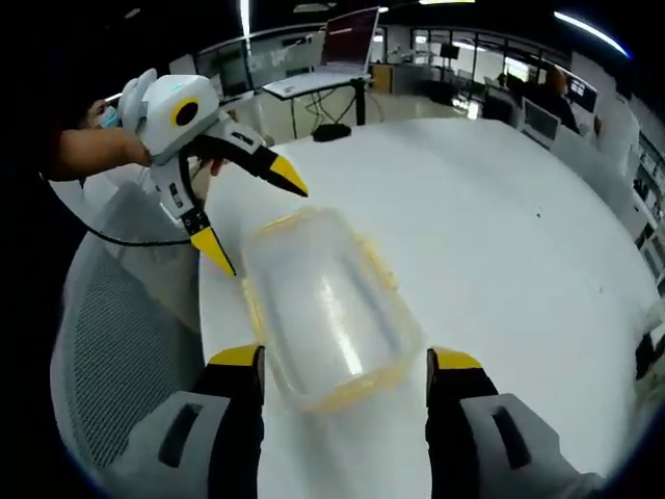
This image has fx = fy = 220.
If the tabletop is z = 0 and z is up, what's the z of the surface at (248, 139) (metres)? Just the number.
0.151
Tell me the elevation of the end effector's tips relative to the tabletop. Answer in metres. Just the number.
0.082
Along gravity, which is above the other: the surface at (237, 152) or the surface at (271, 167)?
surface at (237, 152)
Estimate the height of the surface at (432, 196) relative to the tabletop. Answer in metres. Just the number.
0.000
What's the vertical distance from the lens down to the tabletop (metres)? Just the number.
0.217
